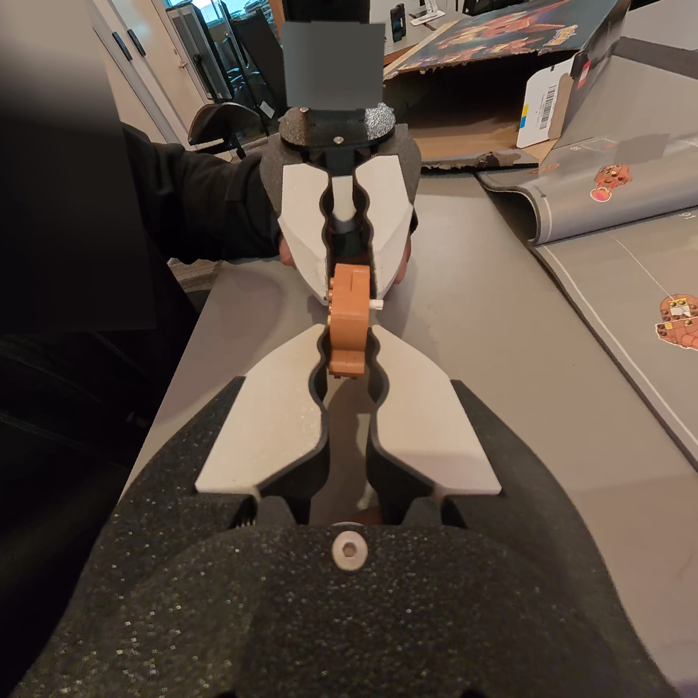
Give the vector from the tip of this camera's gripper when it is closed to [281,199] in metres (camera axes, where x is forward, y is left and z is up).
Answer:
(0.016, 0.037, 0.072)

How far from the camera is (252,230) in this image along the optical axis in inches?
12.24

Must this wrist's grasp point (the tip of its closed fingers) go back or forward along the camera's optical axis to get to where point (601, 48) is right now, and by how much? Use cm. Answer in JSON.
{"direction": "forward", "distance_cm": 18.1}

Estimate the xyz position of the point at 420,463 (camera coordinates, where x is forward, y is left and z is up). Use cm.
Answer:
(6.9, -1.7, -2.7)

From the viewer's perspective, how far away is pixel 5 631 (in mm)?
154

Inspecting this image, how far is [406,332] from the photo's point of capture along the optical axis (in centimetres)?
22.0

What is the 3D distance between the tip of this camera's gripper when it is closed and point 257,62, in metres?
2.26

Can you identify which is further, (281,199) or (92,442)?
(92,442)

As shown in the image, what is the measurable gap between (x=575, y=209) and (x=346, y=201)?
163 millimetres

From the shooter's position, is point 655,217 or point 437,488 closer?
point 437,488

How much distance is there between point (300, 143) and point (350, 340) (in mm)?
131

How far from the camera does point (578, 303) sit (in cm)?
19.1

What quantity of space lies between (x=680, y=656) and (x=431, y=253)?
0.26 meters

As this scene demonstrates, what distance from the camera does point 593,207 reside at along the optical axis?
0.676 ft

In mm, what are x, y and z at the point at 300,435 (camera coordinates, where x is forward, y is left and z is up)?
(75, 12, -22)

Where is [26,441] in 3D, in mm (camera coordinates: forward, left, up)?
(170, 188, -54)

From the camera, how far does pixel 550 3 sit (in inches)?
15.63

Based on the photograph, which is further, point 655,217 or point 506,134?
point 506,134

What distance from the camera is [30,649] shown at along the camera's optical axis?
0.531ft

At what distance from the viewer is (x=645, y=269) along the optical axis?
0.634 ft

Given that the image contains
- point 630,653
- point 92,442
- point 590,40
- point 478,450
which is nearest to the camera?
point 630,653

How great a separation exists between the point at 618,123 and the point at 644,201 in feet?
0.65

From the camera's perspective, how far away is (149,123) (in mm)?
2549

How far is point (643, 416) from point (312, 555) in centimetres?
18.3

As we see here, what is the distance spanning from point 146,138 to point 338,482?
40.4 centimetres

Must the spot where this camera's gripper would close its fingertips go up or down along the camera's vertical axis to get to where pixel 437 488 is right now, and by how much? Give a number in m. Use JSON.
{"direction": "down", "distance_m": 0.040}

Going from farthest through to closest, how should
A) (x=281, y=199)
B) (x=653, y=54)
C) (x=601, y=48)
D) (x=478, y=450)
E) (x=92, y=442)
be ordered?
(x=653, y=54)
(x=601, y=48)
(x=92, y=442)
(x=281, y=199)
(x=478, y=450)
